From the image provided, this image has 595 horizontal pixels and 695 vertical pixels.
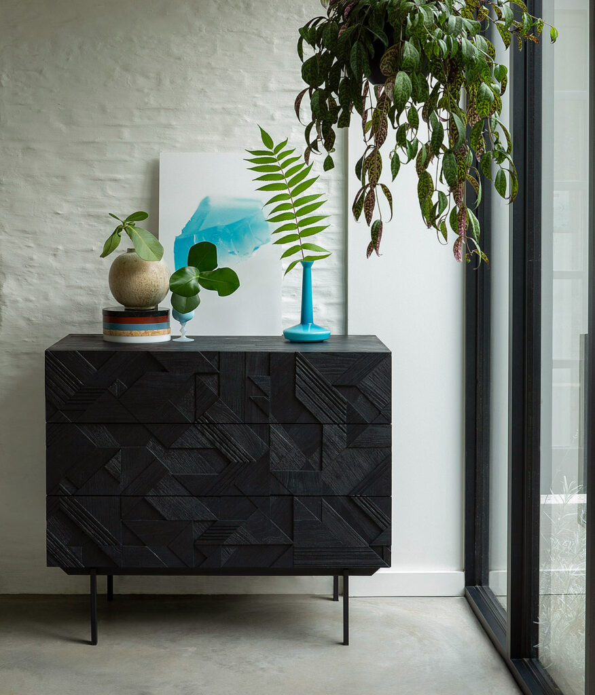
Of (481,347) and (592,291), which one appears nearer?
(592,291)

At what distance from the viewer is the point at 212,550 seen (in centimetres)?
264

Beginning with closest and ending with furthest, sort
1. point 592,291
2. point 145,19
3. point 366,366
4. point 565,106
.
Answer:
point 592,291 → point 565,106 → point 366,366 → point 145,19

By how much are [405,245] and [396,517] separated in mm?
1141

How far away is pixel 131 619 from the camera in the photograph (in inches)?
116

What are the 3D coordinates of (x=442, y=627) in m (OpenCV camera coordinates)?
(0.55, 1.07, 2.90)

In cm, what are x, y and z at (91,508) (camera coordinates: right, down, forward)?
(-71, 56, 263)

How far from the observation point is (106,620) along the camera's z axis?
2.94 meters

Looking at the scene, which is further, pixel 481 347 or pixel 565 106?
pixel 481 347

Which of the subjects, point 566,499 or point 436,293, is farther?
point 436,293

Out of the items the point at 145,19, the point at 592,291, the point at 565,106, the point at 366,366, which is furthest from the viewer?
the point at 145,19

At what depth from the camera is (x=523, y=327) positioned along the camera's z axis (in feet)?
8.01

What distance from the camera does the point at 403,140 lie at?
5.39 feet

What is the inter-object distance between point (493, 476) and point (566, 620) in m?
0.85

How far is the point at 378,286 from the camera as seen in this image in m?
3.12

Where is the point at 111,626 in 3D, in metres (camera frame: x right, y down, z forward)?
(-0.71, 1.06, 2.88)

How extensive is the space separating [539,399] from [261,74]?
1700 millimetres

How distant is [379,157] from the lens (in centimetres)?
162

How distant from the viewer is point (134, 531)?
2.64m

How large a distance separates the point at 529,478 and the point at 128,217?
1.65 m

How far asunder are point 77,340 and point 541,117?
69.7 inches

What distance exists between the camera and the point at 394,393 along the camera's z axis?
3168mm

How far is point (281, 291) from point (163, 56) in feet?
3.46
